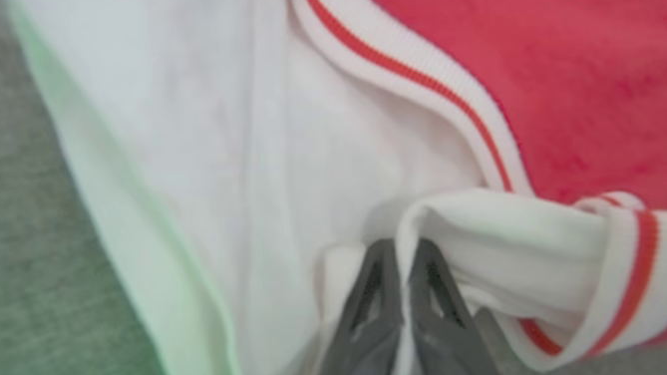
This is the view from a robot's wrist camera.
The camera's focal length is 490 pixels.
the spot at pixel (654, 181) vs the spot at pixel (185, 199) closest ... The spot at pixel (185, 199)
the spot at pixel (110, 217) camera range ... 0.079 metres
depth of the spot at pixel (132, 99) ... 0.080 metres
